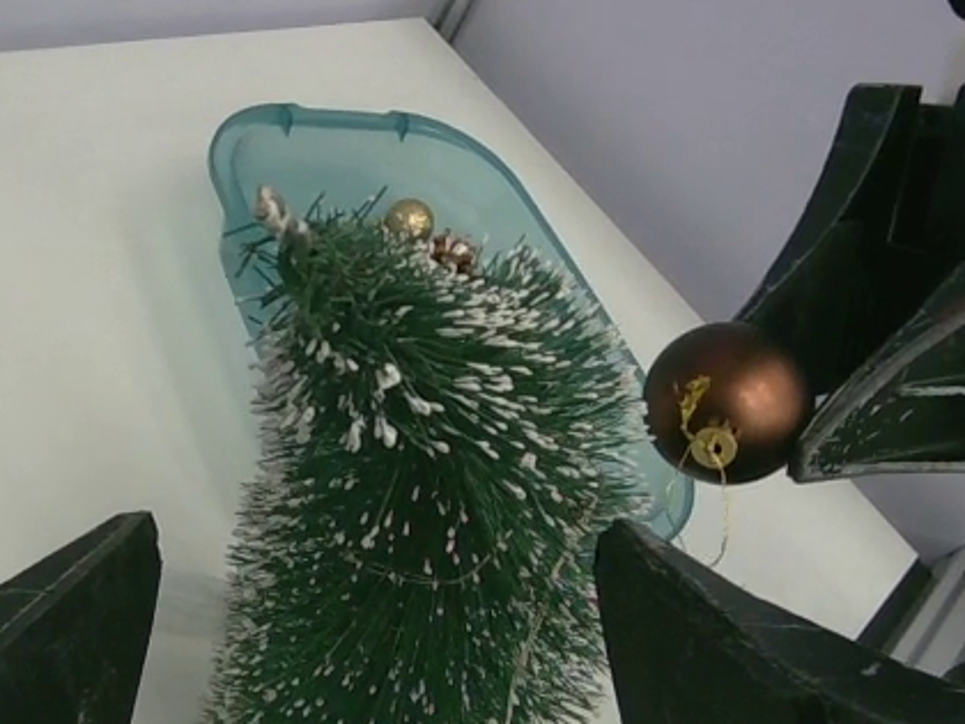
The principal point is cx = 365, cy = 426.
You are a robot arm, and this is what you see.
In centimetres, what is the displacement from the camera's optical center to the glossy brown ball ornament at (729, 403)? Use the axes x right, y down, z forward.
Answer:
(9.7, -0.6, 24.0)
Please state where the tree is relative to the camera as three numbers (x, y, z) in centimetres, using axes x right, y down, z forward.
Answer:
(0.8, 5.2, 18.1)
